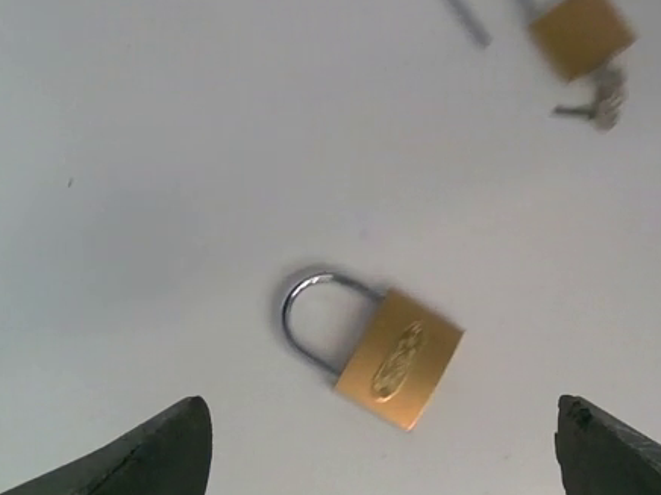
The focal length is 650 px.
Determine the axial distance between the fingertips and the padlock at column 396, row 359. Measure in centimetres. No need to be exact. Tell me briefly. About 14 cm, forward only.
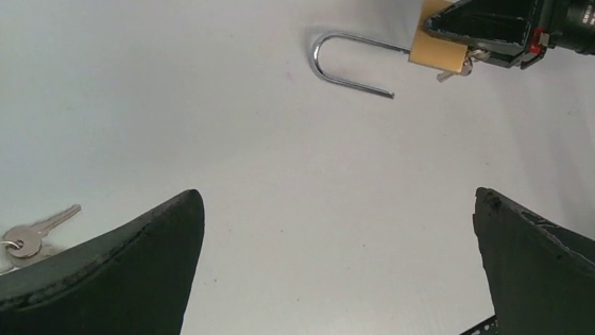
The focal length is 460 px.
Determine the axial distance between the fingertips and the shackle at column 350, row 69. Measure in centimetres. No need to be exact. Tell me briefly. About 24 cm, forward only.
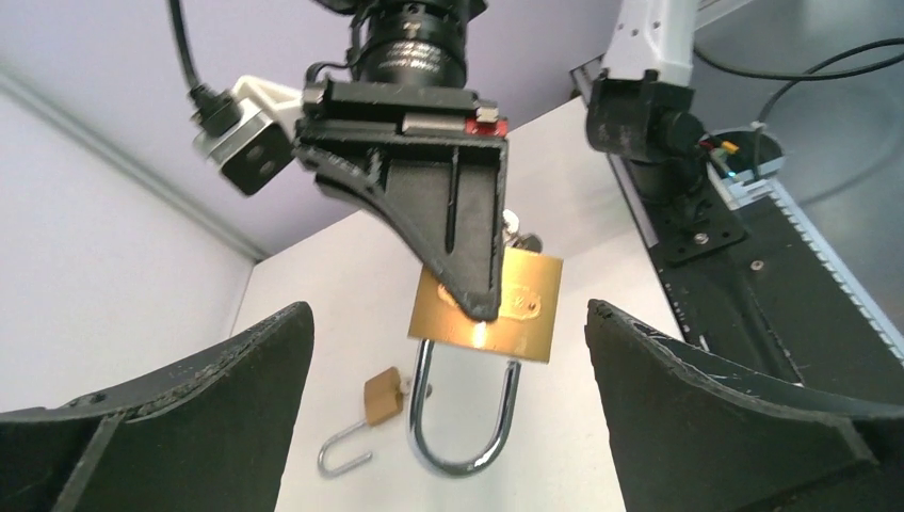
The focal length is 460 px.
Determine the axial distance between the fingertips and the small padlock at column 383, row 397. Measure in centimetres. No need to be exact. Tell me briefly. About 13 cm, forward only.
